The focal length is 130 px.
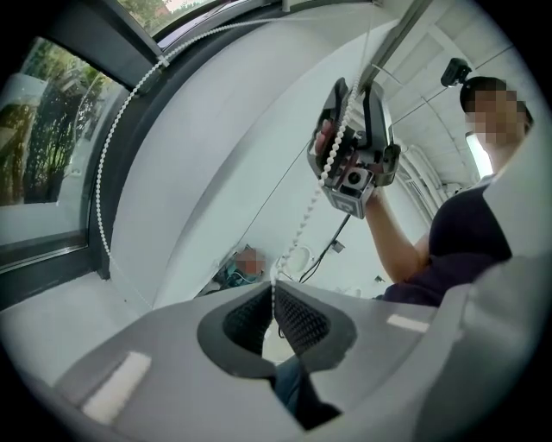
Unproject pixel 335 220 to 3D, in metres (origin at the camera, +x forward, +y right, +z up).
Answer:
(1.696, 0.887, -0.027)

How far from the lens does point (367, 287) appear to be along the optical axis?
5.847 ft

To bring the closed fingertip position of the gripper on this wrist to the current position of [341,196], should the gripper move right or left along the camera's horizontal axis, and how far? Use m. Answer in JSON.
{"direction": "right", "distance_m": 0.091}

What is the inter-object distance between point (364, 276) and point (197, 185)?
8.131ft

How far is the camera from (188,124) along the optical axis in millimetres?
183

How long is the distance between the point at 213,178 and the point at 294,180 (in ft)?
5.120

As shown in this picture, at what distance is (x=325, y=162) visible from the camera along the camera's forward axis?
16.2 cm

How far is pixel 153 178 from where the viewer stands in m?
0.193

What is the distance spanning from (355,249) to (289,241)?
1027 mm

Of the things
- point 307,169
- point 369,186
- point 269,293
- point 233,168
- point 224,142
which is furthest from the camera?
point 307,169

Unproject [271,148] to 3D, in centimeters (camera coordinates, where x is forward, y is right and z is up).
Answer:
(33.5, -0.1, 19.3)

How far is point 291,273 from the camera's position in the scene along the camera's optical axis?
4.949ft

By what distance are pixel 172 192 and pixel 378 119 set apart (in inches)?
12.42

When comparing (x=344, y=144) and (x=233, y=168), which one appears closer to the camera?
(x=344, y=144)

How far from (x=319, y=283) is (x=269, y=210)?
1.346 m

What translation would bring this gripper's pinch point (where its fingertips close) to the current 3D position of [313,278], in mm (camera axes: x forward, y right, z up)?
(1691, 616, -843)

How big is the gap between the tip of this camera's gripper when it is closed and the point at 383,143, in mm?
189

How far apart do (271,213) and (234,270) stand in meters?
0.846

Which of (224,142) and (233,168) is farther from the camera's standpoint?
(233,168)

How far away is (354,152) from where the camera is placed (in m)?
0.158

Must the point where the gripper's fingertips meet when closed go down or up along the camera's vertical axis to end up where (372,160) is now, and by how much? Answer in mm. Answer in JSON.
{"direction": "up", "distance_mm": 134}

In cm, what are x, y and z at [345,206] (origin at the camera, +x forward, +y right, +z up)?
(18.9, 11.6, 1.9)

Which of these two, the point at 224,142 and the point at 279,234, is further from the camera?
the point at 279,234

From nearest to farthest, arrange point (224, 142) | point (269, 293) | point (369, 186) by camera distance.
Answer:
point (269, 293), point (369, 186), point (224, 142)

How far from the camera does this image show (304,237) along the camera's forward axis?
5.709 feet

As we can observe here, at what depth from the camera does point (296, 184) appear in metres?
1.650

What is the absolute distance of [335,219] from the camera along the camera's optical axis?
5.562ft
